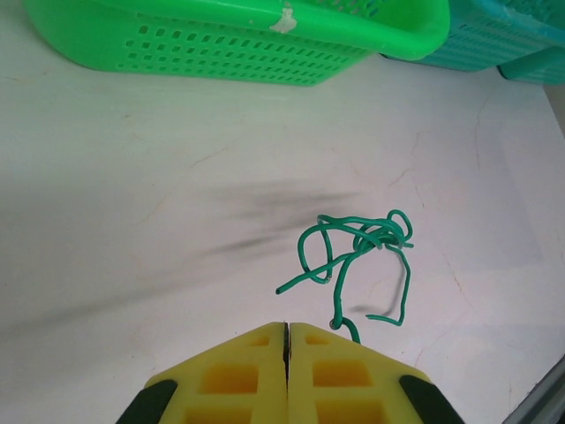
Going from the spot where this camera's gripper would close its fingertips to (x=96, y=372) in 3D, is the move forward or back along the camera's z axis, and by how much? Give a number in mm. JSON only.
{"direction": "forward", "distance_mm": 60}

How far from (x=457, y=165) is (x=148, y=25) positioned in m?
0.33

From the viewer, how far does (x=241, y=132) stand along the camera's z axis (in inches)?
9.05

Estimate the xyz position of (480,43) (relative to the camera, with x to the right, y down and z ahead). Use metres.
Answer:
(0.190, -0.161, 0.331)

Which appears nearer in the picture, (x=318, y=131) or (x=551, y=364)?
(x=318, y=131)

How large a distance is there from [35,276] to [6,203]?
3.5cm

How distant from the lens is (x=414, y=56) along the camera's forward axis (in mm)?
195

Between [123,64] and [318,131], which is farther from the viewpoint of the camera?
[318,131]

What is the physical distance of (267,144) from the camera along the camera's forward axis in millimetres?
238

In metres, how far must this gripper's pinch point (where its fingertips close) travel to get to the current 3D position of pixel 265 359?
0.02

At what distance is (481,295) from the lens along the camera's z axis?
0.32 m

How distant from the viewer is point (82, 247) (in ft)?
0.54

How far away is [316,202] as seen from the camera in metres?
0.25

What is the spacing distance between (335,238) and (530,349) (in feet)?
0.84

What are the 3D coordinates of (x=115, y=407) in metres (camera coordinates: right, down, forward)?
(-0.075, 0.087, 0.153)

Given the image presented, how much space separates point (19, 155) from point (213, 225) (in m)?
0.10

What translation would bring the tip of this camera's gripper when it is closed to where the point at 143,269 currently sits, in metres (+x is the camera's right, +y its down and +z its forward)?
(-0.072, -0.005, 0.081)

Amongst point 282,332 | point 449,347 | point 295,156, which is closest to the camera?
point 282,332

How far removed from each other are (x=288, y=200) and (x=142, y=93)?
0.362 feet

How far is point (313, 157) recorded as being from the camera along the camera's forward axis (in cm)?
25.8

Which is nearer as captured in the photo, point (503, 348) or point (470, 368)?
point (470, 368)

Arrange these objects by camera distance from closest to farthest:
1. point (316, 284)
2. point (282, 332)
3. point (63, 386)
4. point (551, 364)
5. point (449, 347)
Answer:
point (282, 332)
point (63, 386)
point (316, 284)
point (449, 347)
point (551, 364)

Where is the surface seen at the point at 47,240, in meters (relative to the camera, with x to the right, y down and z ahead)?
(-0.108, 0.013, 0.157)

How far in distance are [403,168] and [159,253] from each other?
0.23m

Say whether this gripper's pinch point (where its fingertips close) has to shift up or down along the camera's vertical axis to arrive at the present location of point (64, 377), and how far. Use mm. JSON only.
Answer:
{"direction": "down", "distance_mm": 36}

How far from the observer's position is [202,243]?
0.641ft

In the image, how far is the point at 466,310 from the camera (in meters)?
0.31
